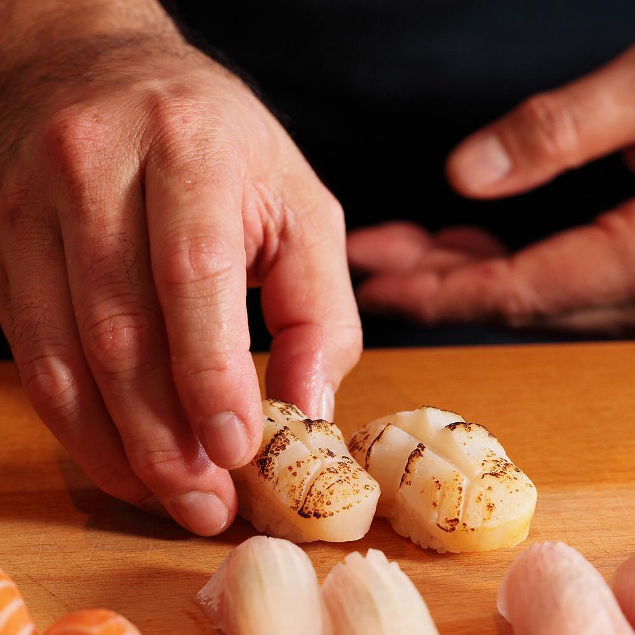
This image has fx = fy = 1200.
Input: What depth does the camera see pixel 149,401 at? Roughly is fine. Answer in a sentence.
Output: Along the camera's viewing axis, pixel 149,401 is 29 centimetres out.
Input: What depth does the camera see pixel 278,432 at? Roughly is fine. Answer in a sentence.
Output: Along the camera's viewing axis, pixel 278,432 is 30 centimetres out.
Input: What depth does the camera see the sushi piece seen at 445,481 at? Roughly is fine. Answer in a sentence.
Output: Along the camera's viewing axis, the sushi piece seen at 445,481 is 29 centimetres out.
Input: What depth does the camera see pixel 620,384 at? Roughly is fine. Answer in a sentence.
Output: Along the camera's viewing axis, pixel 620,384 is 39 centimetres out.
